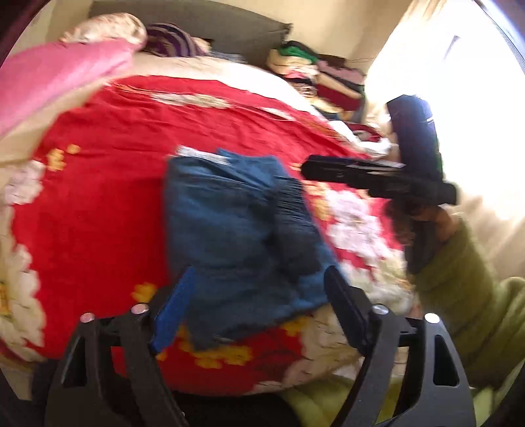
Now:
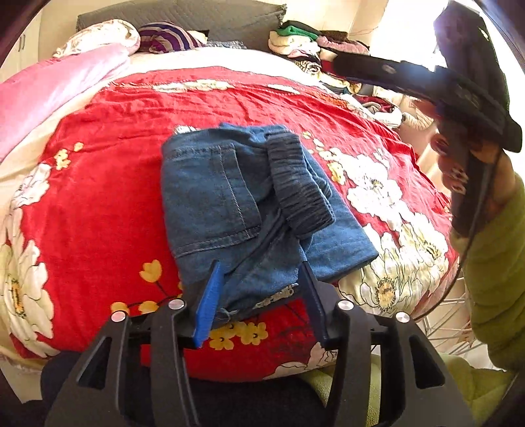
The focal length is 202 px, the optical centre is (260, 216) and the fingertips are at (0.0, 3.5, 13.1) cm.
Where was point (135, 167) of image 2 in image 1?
[131, 183]
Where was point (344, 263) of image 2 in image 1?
[319, 297]
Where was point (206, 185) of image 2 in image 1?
[214, 218]
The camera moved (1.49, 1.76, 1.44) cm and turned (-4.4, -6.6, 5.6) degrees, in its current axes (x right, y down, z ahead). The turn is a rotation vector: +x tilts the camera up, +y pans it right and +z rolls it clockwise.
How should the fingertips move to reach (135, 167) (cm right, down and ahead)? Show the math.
Same point in image 1: (131, 183)
Lens distortion: significant, but it mostly cancels in the depth
Without the rotation = (131, 183) rotated by (4.4, 6.6, -5.6) degrees = (157, 181)
Disparity in x = 157 - 135 = 22 px
Pixels from centre = 157 - 260 = -103 px
Depth = (focal length * move right - pixels from centre * move ahead) / disparity = (202 * 1.49 - (-103) * 1.44) / 22 = (300.98 - (-148.32)) / 22 = 449.3 / 22 = 20.4 cm
Right of the camera ≈ -15.2 cm
Down from the camera ≈ -6.0 cm
Offset = (right, down, depth) - fingertips = (-15.2, -6.0, 20.4) - (0.0, 3.5, 13.1) = (-15.2, -9.5, 7.3) cm
Is that point where the fingertips would close? no
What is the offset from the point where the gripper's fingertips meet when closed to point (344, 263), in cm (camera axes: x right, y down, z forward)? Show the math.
Same point in image 1: (319, 297)
Lens distortion: too large to triangulate
Estimated depth ≈ 17.5 cm
Right of the camera ≈ 7.8 cm
Down from the camera ≈ 4.4 cm
Offset = (right, down, depth) - fingertips = (7.8, 4.4, 17.5) - (0.0, 3.5, 13.1) = (7.8, 0.9, 4.4) cm
Is that point where the fingertips would close? no
